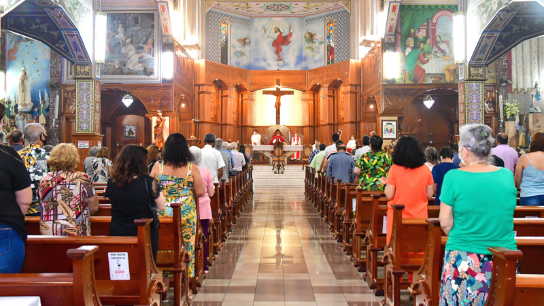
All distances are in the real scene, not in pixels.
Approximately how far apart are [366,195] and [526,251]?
2553 millimetres

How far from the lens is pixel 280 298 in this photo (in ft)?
14.2

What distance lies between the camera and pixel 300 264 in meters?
5.64

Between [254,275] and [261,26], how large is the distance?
2014cm

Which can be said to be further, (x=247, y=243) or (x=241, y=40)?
(x=241, y=40)

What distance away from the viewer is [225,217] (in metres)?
7.48

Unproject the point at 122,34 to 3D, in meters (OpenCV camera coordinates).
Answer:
(-6.04, -4.78, 16.73)

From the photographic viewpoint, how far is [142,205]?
3236mm

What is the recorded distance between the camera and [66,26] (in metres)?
9.61

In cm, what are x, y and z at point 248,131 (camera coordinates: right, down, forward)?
(-133, -121, 2347)

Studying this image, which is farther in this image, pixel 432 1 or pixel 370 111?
pixel 370 111

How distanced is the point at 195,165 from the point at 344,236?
3338 mm

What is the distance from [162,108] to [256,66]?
26.1 feet

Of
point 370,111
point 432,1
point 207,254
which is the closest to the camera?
point 207,254

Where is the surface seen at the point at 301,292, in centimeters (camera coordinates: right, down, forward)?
(32, 152, 452)

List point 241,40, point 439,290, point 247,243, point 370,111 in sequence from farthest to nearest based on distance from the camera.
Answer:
1. point 241,40
2. point 370,111
3. point 247,243
4. point 439,290

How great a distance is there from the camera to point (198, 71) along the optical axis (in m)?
20.0

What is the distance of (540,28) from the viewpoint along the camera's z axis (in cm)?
1024

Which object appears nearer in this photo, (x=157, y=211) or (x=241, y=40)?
(x=157, y=211)

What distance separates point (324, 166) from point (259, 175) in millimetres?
7579

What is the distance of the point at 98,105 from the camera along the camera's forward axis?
10961 millimetres

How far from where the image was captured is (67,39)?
9.91 meters

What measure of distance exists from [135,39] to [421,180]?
15.3 m
